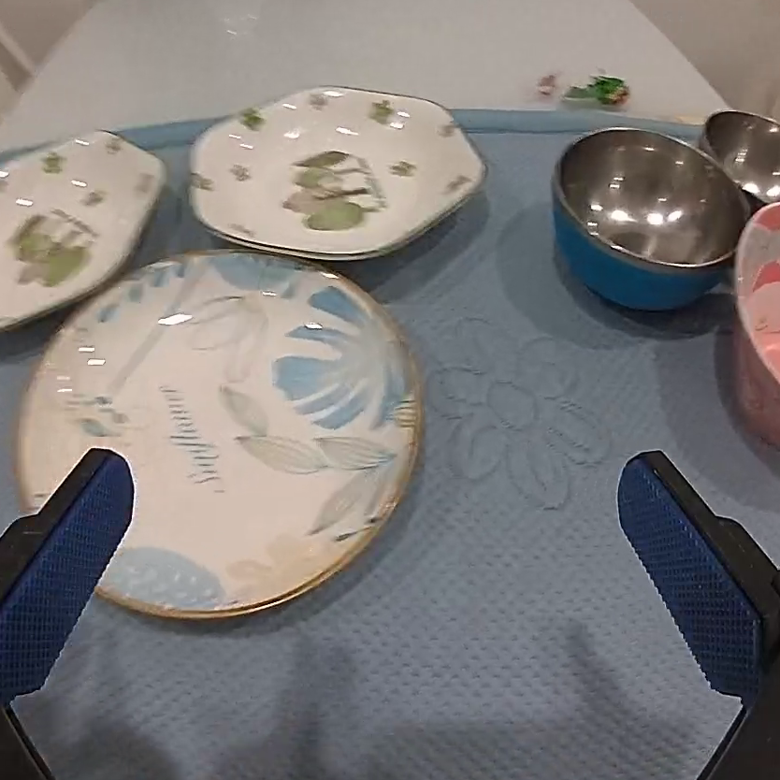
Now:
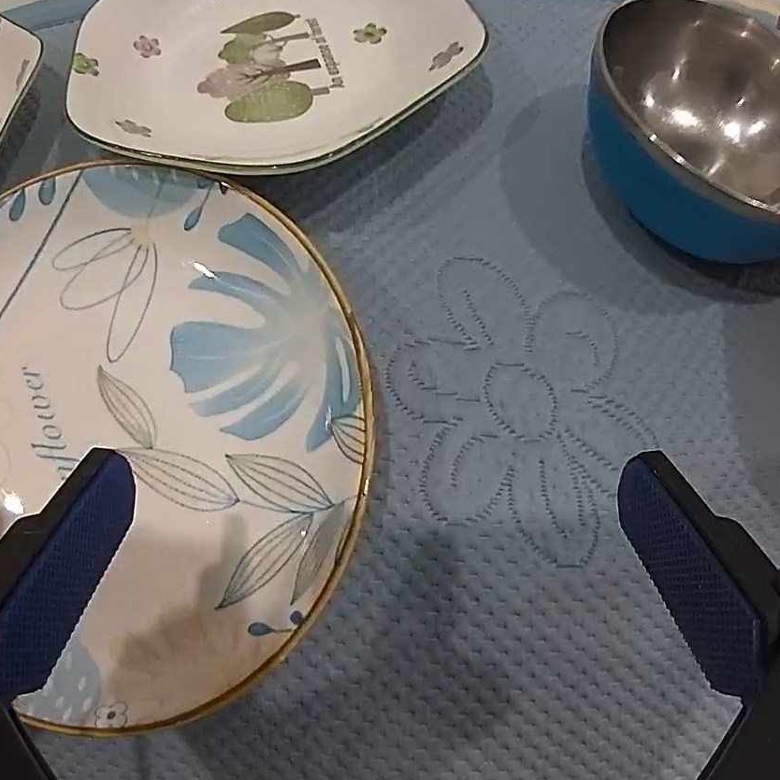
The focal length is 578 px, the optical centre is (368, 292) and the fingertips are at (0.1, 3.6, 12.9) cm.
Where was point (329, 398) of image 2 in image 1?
[388, 398]
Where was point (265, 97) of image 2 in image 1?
[331, 213]
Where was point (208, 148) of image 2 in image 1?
[295, 244]
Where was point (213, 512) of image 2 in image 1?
[307, 474]
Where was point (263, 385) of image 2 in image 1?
[341, 395]
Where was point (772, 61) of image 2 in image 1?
[677, 165]
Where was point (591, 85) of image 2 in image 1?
[552, 200]
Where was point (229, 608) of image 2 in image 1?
[318, 533]
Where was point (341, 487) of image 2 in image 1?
[399, 445]
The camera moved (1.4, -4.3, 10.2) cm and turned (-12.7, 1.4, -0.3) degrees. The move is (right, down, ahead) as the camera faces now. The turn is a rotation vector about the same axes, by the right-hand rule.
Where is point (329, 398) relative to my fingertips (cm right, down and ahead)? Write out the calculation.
In image 1: (388, 398)
Lens distortion: small
Without the rotation = (388, 398) rotated by (12.7, -1.4, 0.3) degrees = (373, 269)
Shift in y = 269 - 398 = -129 px
Pixels from centre = 269 - 292 = -23 px
Depth = (focal length × move down - pixels from centre × move ahead) / shift = (578 × (-4.3) - (-23) × 10.2) / (-129) = (-2485.4 - (-234.6)) / (-129) = -2250.8 / (-129) = 17.4 cm
Right of the camera = (x - centre x) × depth / focal length = (329 - 368) × 17.4 / 578 = -1.2 cm
Down from the camera = (y - centre y) × depth / focal length = (398 - 292) × 17.4 / 578 = 3.2 cm
From the fingertips = (right, down, depth) - fingertips = (-1.2, 3.2, 17.4) - (0.1, 3.6, 12.9) = (-1.3, -0.4, 4.5) cm
Would closing now pinch that exact spot? no
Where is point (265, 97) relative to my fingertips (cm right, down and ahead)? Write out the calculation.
In image 1: (331, 213)
Lens distortion: too large to triangulate
Depth by eye ≈ 24.5 cm
Right of the camera ≈ -4.6 cm
Down from the camera ≈ -8.7 cm
From the fingertips = (right, down, depth) - fingertips = (-4.6, -8.7, 24.5) - (0.1, 3.6, 12.9) = (-4.7, -12.3, 11.6) cm
Would closing now pinch that exact spot? no
